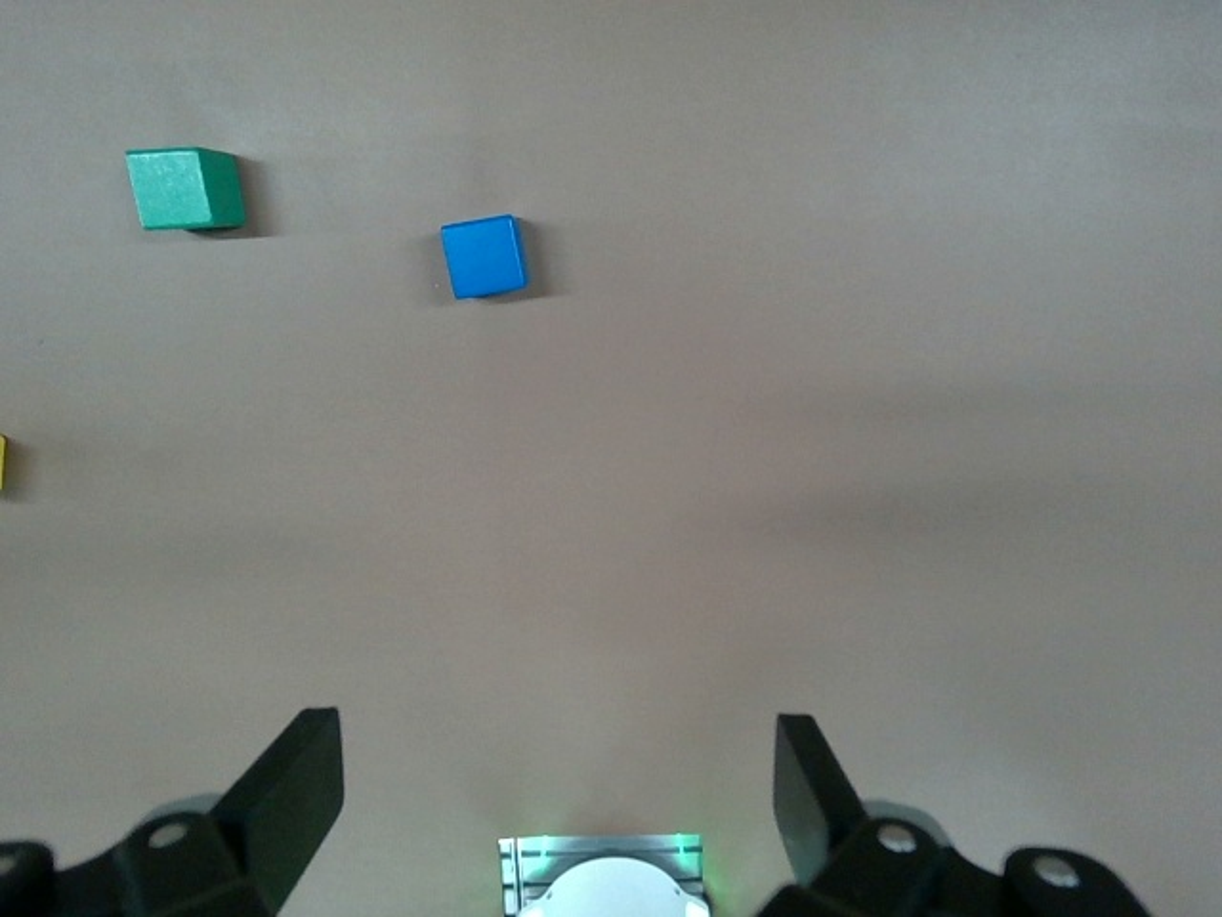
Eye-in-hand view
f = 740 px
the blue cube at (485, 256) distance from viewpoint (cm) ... 50.4
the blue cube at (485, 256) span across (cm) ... 5.2
